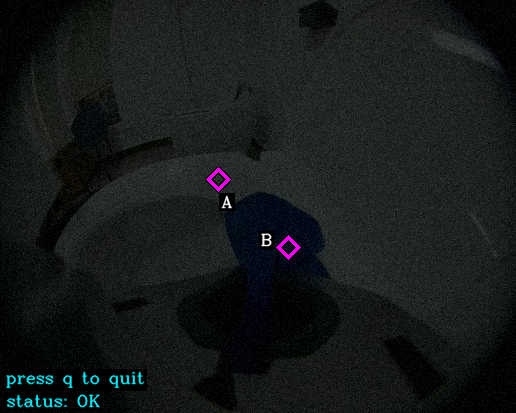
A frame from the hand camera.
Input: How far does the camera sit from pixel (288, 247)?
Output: 10.5 centimetres
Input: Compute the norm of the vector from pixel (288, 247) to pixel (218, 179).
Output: 16.3 centimetres
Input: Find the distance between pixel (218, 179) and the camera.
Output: 20.0 centimetres
